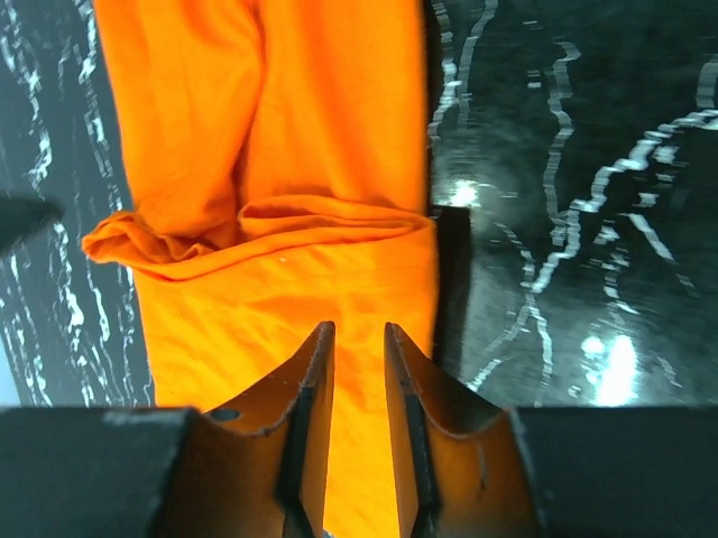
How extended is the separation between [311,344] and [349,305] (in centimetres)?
6.8

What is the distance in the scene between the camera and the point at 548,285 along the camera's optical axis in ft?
0.534

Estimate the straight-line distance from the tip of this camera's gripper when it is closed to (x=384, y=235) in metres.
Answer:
0.042

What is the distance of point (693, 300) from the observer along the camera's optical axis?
5.46 inches

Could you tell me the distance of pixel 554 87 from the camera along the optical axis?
14.3cm

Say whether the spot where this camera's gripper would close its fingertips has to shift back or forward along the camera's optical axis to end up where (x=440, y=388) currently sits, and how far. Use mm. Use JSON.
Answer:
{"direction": "back", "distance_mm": 60}

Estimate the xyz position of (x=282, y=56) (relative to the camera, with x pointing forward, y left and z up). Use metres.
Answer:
(0.188, 0.035, 0.093)

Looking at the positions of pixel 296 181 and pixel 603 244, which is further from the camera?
pixel 296 181

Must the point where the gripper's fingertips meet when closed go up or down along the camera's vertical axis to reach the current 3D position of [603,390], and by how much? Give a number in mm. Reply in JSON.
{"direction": "down", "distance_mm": 24}

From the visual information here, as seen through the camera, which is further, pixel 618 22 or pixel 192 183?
pixel 192 183

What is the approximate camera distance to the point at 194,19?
0.659ft

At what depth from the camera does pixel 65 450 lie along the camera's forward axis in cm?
3.2

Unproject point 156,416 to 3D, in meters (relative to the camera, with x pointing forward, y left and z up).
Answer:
(0.035, 0.016, -0.011)

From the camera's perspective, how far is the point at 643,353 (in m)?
0.151

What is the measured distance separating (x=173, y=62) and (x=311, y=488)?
0.689ft

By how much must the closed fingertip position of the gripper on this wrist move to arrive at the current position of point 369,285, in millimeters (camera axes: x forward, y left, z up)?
(29, -4, 15)

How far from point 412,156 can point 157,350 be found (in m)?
0.232

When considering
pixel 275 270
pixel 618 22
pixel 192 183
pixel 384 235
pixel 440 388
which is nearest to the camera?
pixel 440 388

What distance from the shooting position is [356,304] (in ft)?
0.609

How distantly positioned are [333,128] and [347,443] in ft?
0.500

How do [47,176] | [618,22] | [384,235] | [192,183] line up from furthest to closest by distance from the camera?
[47,176], [192,183], [384,235], [618,22]

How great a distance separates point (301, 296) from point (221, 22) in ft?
0.420

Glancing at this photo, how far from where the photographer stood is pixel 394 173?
0.573ft

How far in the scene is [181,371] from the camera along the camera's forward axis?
29.9 cm

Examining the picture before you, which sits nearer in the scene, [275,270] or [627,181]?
[627,181]

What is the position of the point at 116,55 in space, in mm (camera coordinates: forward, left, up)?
(228, 130, 115)

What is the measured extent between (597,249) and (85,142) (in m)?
0.337
